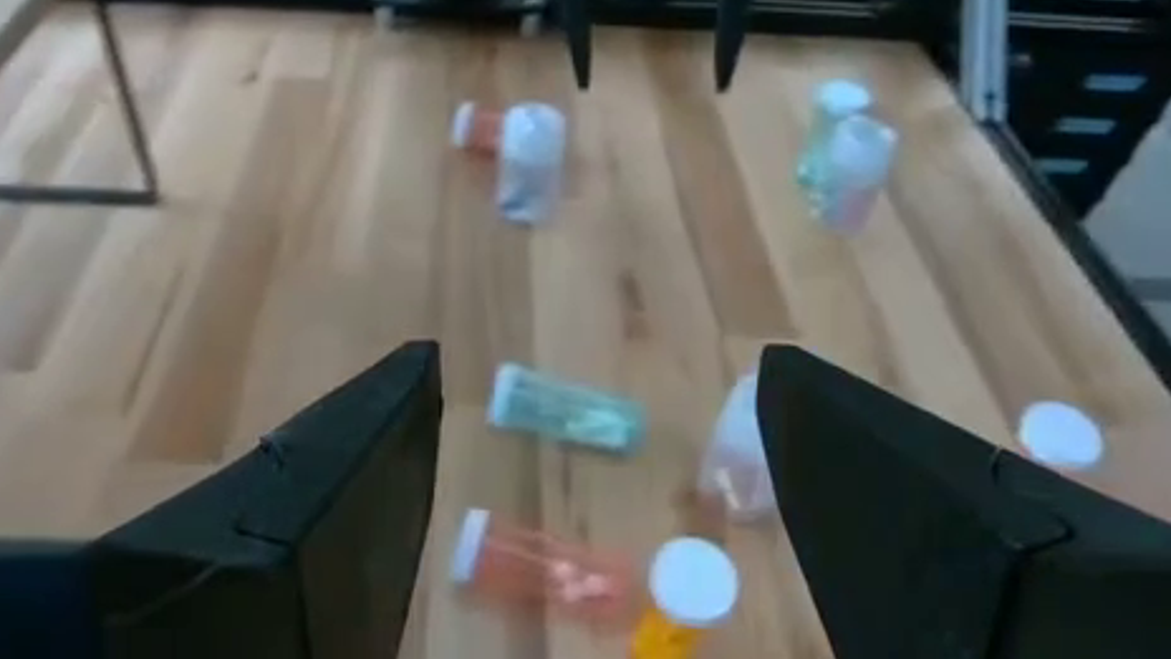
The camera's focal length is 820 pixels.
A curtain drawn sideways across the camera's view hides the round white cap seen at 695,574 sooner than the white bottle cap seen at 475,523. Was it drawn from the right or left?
right
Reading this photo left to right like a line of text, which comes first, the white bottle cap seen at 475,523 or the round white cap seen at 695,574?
the white bottle cap
